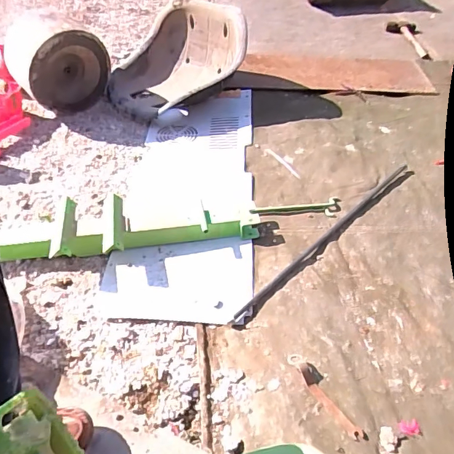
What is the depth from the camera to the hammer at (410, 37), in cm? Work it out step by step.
Edges: (386, 24), (431, 59)
Actual size across the view: about 20.8 cm
Size in pixels = sqrt((431 - 386)^2 + (59 - 24)^2) = 57 px
Focal length: about 450 px
Distance from the camera = focal length * actual size / size in pixels = 450 * 20.8 / 57 = 164.2 cm
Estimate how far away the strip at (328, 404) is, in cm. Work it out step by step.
Edges: (300, 363), (359, 440)
Actual size across the view: about 15.2 cm
Size in pixels = sqrt((359 - 300)^2 + (440 - 363)^2) = 97 px
Distance from the camera = focal length * actual size / size in pixels = 450 * 15.2 / 97 = 70.5 cm
